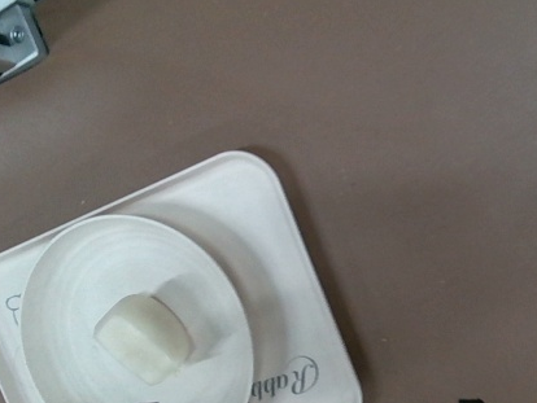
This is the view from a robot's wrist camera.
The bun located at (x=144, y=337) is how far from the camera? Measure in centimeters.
around 34.6cm
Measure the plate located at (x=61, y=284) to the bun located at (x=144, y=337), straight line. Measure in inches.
around 4.0in
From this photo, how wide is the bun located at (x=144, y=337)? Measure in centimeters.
around 6.3cm
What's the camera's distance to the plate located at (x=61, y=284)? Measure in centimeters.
around 39.3cm
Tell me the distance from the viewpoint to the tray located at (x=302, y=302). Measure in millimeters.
around 361mm
